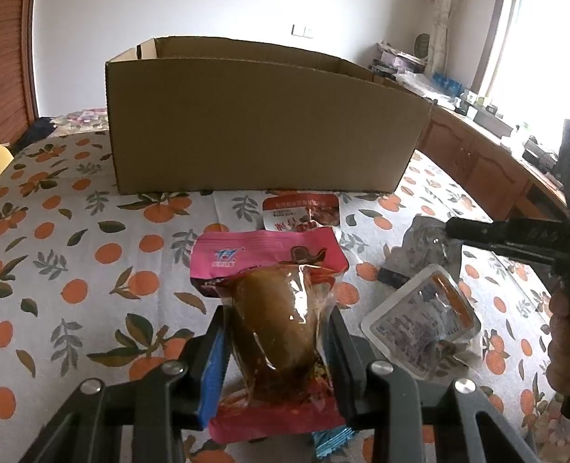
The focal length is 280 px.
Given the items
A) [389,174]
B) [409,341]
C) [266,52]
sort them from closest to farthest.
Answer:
1. [409,341]
2. [389,174]
3. [266,52]

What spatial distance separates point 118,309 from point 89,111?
4.002 feet

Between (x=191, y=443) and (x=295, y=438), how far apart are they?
0.053 meters

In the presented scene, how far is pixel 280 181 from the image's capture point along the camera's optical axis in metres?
0.272

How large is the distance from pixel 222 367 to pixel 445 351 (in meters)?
0.165

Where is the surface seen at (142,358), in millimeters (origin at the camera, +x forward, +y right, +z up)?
(130, -78, -70)

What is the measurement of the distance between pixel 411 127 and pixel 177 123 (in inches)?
8.97

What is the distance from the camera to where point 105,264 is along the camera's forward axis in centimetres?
17.0

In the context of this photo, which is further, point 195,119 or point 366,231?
point 366,231

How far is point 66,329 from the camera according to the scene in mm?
126

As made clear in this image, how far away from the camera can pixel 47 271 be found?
150 mm

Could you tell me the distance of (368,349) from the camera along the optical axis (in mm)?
86

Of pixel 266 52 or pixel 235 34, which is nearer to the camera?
pixel 266 52

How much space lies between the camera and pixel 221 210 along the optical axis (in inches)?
9.40

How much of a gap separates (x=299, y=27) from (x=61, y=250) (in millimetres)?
2086

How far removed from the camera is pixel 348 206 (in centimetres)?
28.5

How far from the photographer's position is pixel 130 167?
0.211 m

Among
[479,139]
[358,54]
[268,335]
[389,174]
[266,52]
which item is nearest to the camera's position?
[268,335]

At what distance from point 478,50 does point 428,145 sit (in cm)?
89.3

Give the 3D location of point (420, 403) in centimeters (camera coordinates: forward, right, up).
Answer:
(6.1, 3.8, -4.7)

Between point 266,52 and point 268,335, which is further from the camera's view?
point 266,52

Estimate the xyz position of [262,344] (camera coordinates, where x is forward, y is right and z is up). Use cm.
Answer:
(9.6, -0.8, -4.1)

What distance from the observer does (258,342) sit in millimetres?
97
